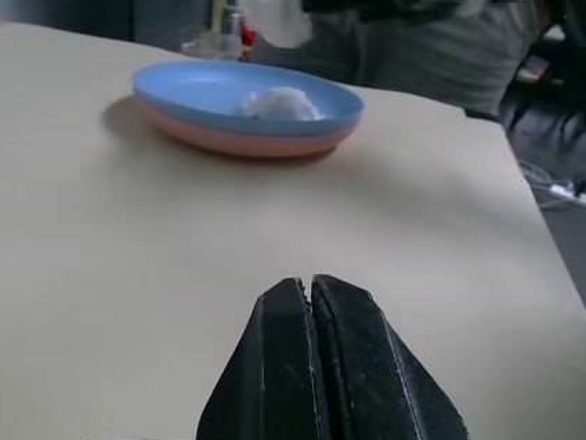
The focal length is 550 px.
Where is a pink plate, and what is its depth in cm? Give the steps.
Position in the image: (209, 139)
Edge pixels: (151, 123), (338, 144)
Size in the image = √((338 - 151)² + (144 - 123)²) = 188 px
Real size ≈ 14.3 cm
Depth = focal length × real size / size in the image = 550 × 14.3 / 188 = 41.8 cm
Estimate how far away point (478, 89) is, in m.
0.834
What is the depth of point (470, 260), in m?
0.328
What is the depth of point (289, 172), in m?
0.396
